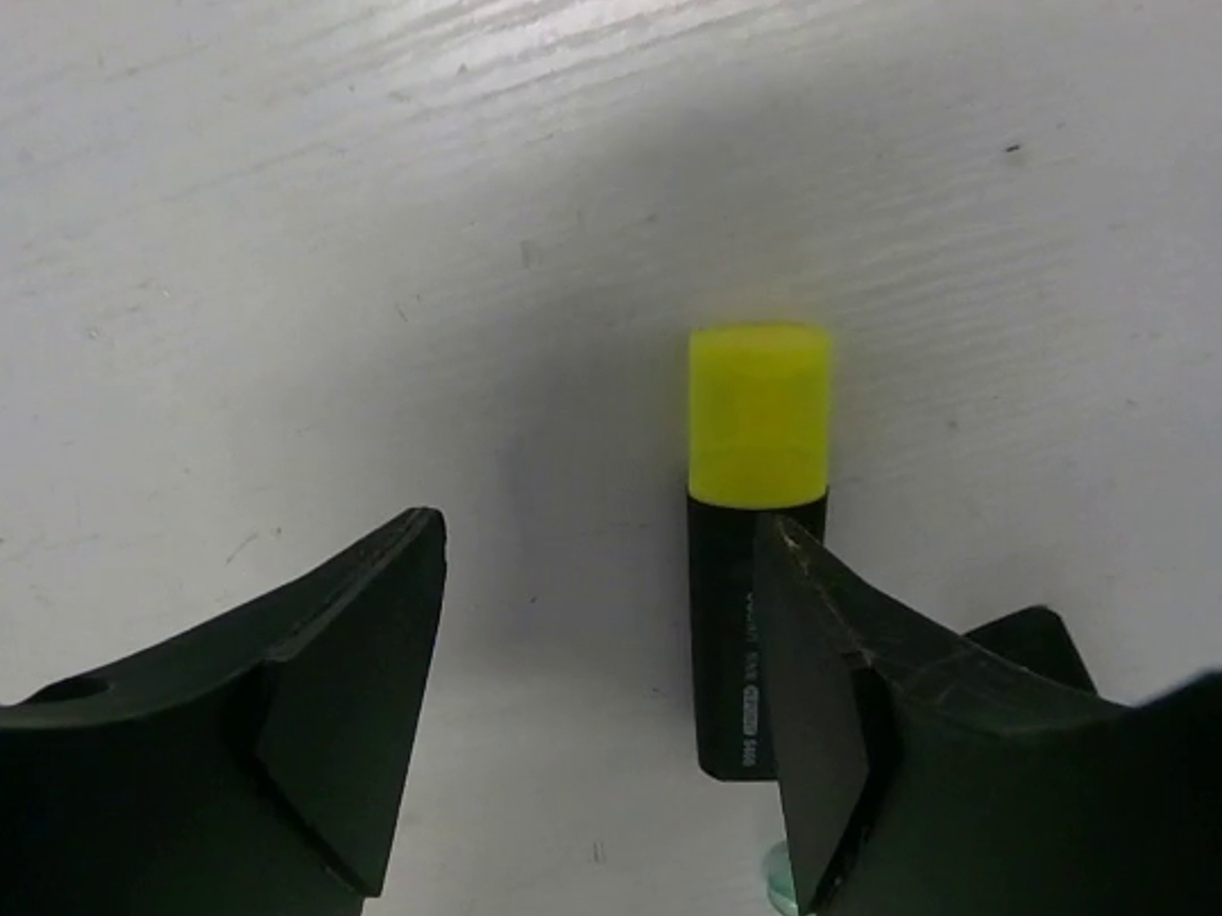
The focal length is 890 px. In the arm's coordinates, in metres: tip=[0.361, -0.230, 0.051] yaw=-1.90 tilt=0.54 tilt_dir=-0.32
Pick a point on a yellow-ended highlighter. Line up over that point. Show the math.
Yellow-ended highlighter: pixel (758, 375)
Where the gripper would land: (604, 448)
Offset right in the image ≈ 0.030 m
Offset up in the image ≈ 0.021 m
Image right, in the arm's axes = (cos(yaw), sin(yaw)) = (cos(-1.90), sin(-1.90)) = (-0.323, -0.946)
Image up, in the arm's axes = (-sin(yaw), cos(yaw)) = (0.946, -0.323)
Move = offset right × image right + offset up × image up = 0.030 × (-0.323, -0.946) + 0.021 × (0.946, -0.323) = (0.010, -0.035) m
New position = tip + move = (0.361, -0.230) + (0.010, -0.035) = (0.371, -0.265) m
Distance to move = √(0.010² + (-0.035)²) = 0.036 m
Lined up before moving (within 0.02 m)? 0.036 ≥ 0.02, so no
